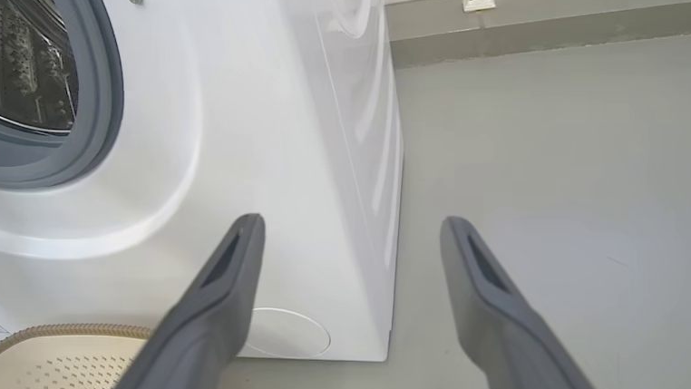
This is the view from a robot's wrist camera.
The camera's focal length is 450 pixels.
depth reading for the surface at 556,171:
66.8 cm.
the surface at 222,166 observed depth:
32.2 cm.
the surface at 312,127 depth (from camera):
28.8 cm.
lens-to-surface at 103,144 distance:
34.9 cm.
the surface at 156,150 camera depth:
34.7 cm.
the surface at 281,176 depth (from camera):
32.2 cm.
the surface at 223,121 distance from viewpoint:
29.4 cm.
